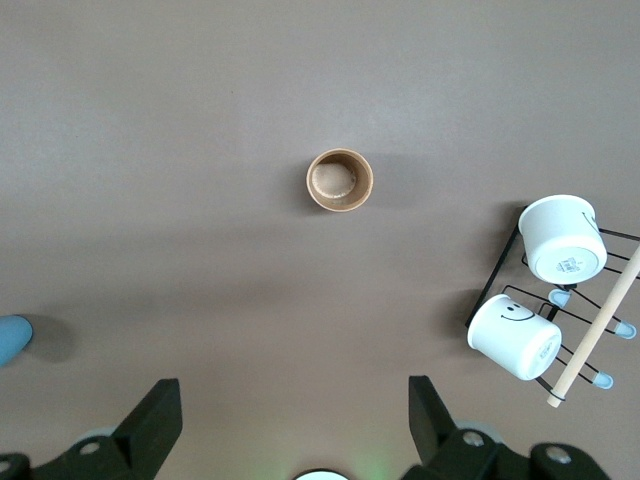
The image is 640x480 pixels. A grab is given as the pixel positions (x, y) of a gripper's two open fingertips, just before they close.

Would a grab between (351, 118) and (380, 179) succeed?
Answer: No

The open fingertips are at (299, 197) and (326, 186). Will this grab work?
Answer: Yes

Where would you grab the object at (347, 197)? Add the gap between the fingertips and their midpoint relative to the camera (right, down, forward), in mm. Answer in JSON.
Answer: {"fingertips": [[320, 207], [358, 150]], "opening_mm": 90, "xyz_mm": [22, -82, 514]}

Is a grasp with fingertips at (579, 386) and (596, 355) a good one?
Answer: Yes

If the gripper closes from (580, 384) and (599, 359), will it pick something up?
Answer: Yes

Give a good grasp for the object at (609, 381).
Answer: [[584, 382], [596, 361]]

